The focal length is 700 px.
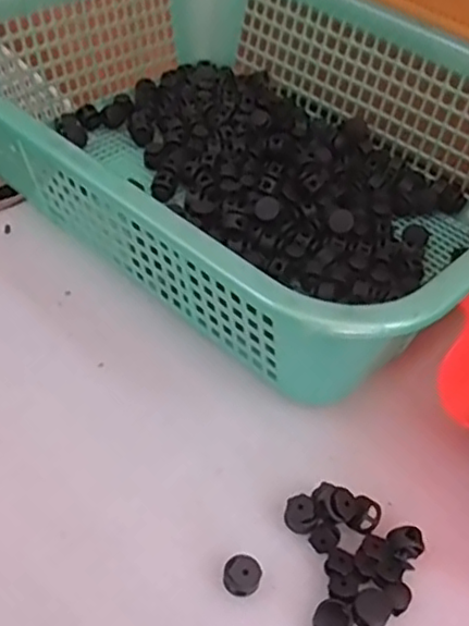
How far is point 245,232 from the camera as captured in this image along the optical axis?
45.4cm

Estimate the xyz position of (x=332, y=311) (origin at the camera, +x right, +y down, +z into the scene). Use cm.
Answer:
(4.2, 0.0, 29.6)

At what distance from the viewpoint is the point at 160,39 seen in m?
0.612

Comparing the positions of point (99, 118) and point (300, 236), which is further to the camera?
point (99, 118)

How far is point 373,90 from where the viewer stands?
21.74 inches

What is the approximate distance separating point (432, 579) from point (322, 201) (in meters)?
0.265

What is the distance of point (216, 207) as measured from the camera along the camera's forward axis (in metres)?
0.477

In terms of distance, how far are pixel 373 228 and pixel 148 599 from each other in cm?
28.1

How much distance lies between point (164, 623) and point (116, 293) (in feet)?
0.708

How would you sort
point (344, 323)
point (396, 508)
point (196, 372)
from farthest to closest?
point (196, 372) → point (396, 508) → point (344, 323)

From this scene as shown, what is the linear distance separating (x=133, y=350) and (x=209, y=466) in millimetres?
94

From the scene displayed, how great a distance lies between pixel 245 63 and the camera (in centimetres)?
62.7

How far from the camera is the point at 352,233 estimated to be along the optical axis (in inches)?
18.22

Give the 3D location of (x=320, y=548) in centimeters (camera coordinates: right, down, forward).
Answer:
(4.1, 11.2, 32.1)

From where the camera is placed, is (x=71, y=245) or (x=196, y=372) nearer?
(x=196, y=372)

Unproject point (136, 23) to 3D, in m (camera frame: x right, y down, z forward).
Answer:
(-0.078, -0.230, 0.587)

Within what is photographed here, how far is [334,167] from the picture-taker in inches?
20.29

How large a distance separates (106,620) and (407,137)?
408mm

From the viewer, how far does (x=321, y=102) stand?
582 millimetres

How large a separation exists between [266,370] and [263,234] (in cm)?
11.4

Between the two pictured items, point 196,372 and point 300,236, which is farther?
point 300,236

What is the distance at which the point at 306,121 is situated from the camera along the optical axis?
0.576 metres

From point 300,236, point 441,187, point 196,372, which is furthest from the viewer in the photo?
point 441,187
